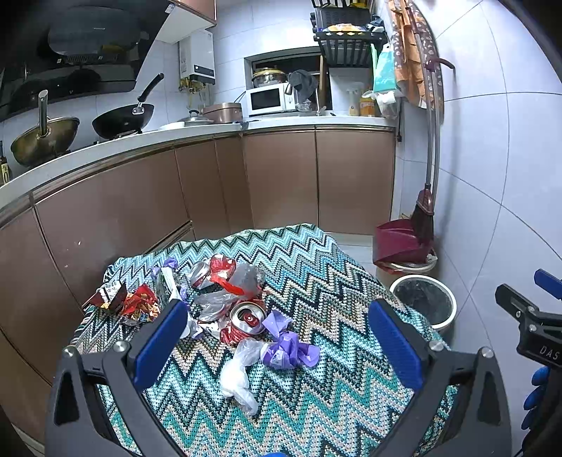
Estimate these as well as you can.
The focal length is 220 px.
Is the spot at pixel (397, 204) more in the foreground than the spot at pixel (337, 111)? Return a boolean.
true

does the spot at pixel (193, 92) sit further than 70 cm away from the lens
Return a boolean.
true

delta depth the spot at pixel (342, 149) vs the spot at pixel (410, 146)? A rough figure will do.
28 cm

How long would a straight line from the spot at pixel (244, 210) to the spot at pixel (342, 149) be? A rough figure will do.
69 cm

